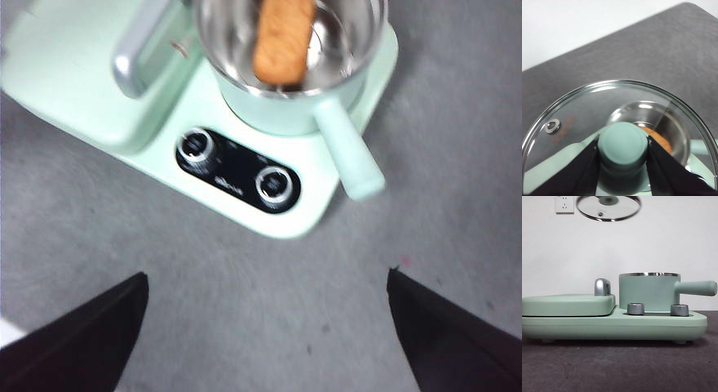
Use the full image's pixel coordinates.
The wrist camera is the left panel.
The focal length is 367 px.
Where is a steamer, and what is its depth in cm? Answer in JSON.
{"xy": [281, 112], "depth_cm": 31.1}
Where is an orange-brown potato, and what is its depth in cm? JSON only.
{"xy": [284, 38], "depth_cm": 29.7}
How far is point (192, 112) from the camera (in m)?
0.38
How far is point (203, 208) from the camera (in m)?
0.41
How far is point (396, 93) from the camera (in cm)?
43.0
